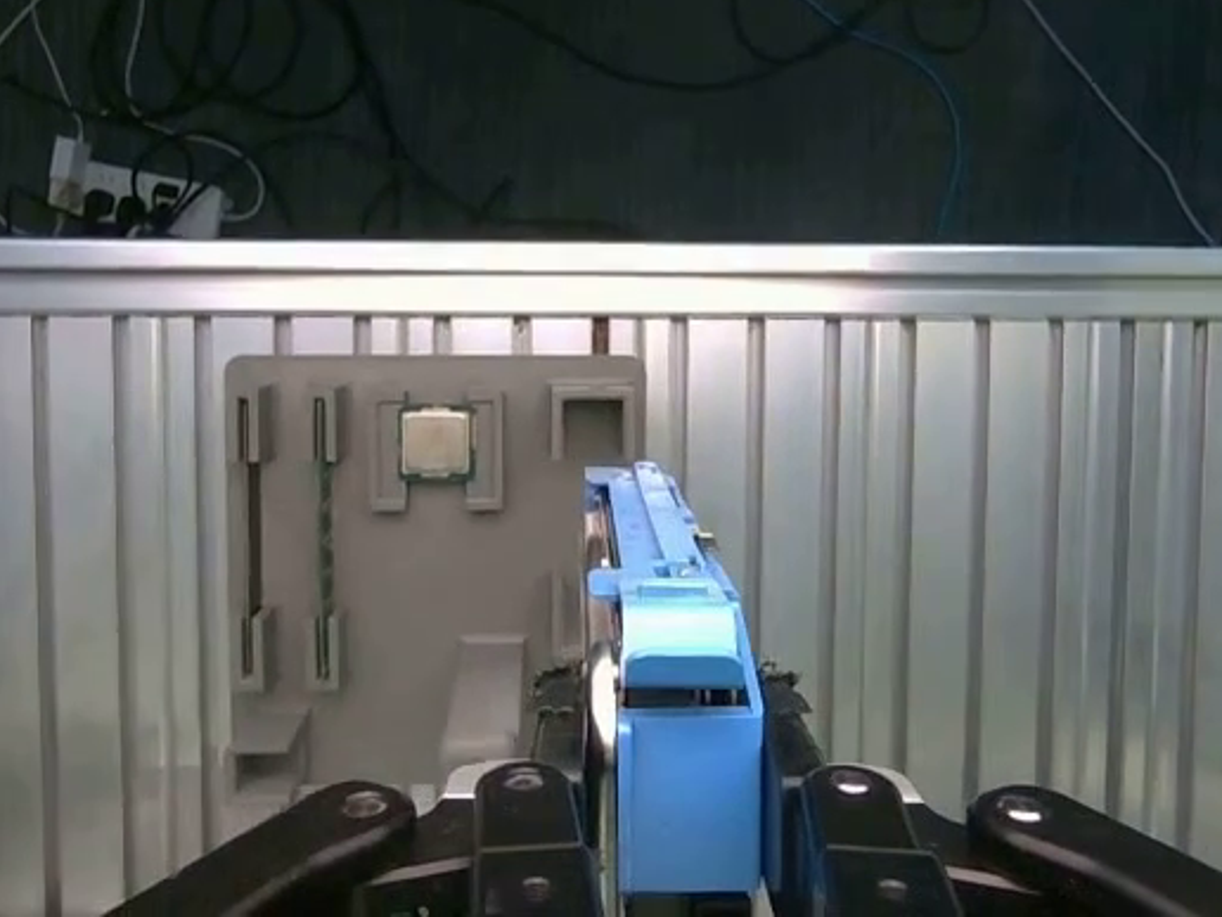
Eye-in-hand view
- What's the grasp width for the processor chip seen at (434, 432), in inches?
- 1.4 inches
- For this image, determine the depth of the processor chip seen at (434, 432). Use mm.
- 452 millimetres
